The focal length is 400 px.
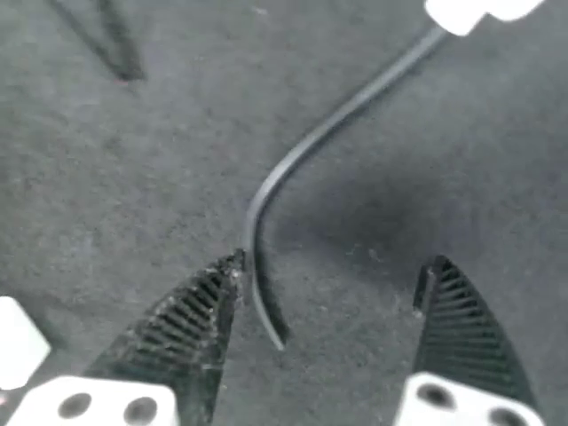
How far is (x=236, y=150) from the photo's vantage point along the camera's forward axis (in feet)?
0.399

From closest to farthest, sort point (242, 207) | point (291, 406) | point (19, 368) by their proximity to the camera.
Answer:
point (242, 207), point (19, 368), point (291, 406)

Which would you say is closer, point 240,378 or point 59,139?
point 59,139

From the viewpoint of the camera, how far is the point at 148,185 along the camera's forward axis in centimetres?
12.8

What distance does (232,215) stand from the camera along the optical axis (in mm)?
132

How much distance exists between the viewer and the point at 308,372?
0.542ft

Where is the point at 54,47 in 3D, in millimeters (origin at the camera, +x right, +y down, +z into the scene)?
(-61, -43, 110)

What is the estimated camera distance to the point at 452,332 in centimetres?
9.1

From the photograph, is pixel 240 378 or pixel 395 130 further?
pixel 240 378

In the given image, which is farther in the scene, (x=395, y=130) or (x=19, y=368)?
(x=19, y=368)

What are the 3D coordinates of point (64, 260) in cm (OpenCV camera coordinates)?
(-7.5, 1.9, 14.2)

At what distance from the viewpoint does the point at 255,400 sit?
174 mm

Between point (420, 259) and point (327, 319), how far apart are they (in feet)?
0.134

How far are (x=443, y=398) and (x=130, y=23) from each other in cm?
11.3

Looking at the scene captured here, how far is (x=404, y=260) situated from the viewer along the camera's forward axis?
139 millimetres

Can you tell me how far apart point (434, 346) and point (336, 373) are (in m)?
0.086

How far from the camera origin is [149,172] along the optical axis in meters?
0.126

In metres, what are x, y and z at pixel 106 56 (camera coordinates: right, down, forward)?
(-0.047, -0.041, 0.111)

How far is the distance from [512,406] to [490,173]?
7.4 cm

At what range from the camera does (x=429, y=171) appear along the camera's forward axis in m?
0.124

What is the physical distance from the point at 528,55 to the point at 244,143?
0.081 meters

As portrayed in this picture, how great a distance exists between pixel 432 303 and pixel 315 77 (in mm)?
67

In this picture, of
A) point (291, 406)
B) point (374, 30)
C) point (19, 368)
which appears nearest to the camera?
point (374, 30)
